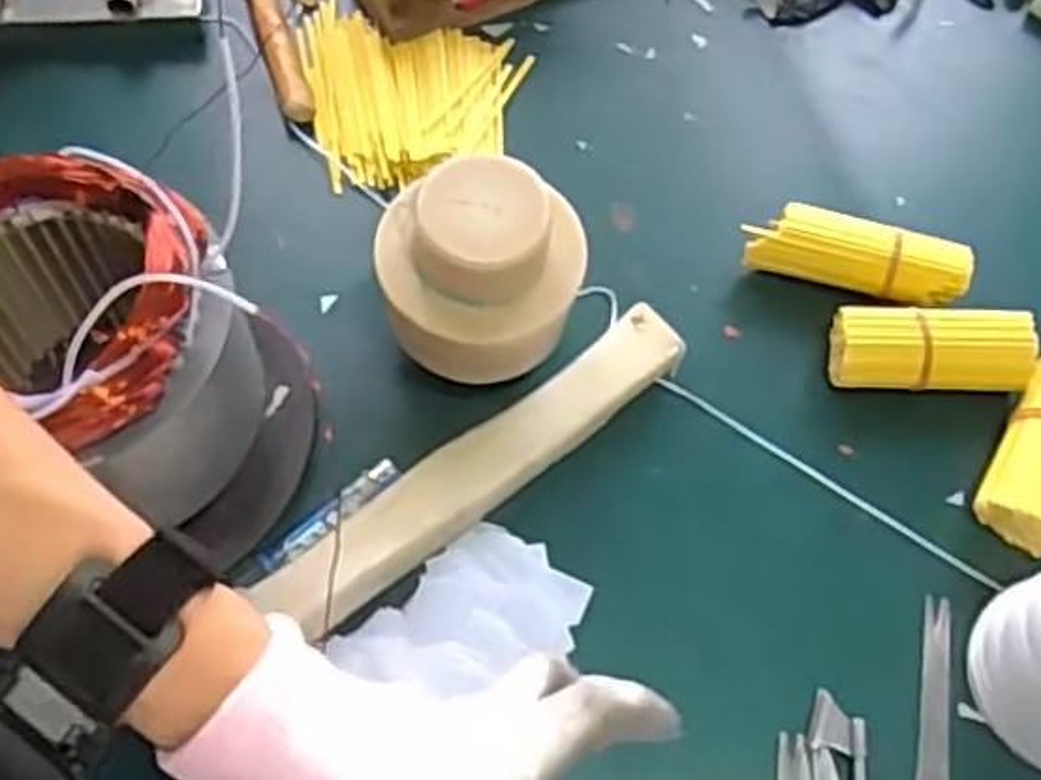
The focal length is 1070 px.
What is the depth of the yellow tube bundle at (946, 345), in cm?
63.4
